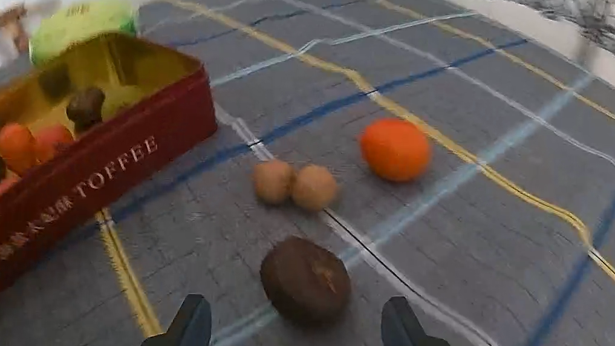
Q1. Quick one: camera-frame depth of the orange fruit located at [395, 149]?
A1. roughly 8 inches

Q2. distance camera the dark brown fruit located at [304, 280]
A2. roughly 6 inches

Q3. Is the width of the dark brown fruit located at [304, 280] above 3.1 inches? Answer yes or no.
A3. no

